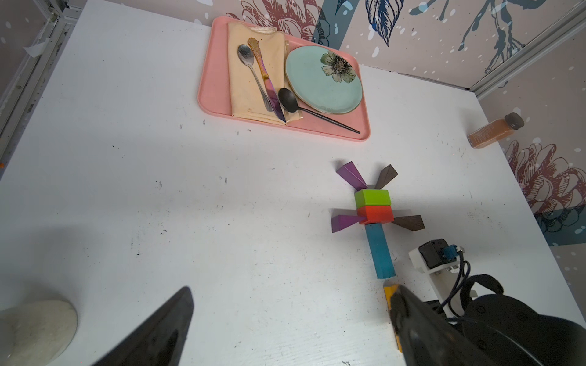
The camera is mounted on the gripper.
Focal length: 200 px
### How far from the camera would you say pixel (312, 179) is? No need to be exact.
41 centimeters.

### How far from the camera would you say pixel (491, 114) is? No need to be exact.
72 centimeters.

### How far from the camera would you say pixel (302, 153) is? No need to be exact.
42 centimeters.

### How far from the camera would you say pixel (319, 243) is? No need to be exact.
36 centimeters.

